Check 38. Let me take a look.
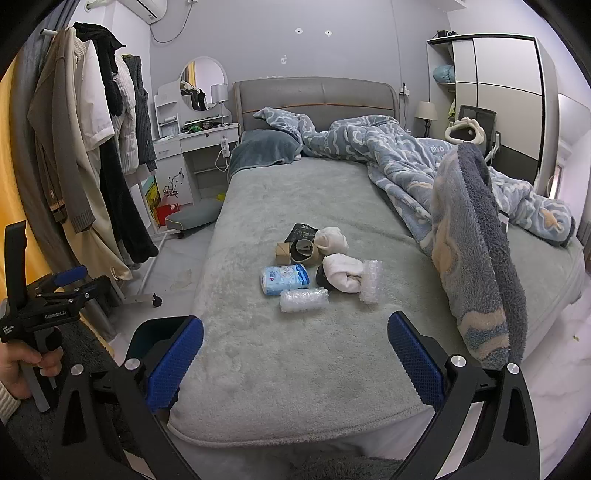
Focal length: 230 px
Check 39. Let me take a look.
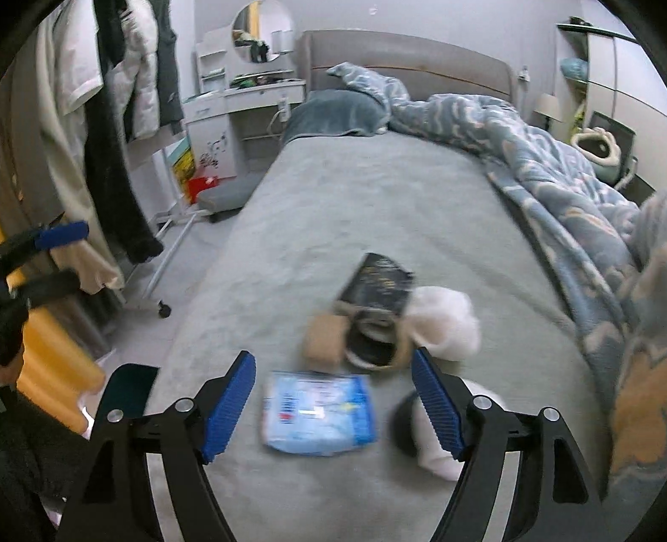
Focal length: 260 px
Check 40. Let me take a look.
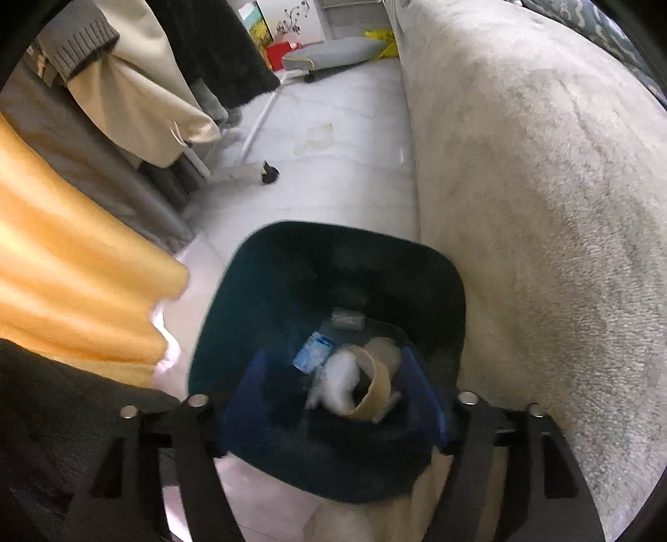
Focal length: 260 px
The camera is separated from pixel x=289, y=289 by 331 mm.
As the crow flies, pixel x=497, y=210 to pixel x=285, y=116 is 920 mm.
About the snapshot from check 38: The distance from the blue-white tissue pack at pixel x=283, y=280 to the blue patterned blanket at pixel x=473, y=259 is 271 mm.
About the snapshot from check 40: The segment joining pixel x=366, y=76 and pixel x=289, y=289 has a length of 1001 mm.
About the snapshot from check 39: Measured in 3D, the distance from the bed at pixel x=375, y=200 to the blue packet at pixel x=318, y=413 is 349 mm.
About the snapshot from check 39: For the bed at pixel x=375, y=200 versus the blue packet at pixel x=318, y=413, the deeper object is the bed.
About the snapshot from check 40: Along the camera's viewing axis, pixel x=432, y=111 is 252 mm out.
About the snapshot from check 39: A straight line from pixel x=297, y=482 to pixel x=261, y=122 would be 1883 mm long.
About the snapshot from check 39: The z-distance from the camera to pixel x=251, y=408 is 166 mm.
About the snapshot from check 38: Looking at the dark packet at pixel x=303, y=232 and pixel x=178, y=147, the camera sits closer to the dark packet at pixel x=303, y=232.
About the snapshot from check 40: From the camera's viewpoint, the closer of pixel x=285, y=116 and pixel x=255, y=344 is pixel x=255, y=344.
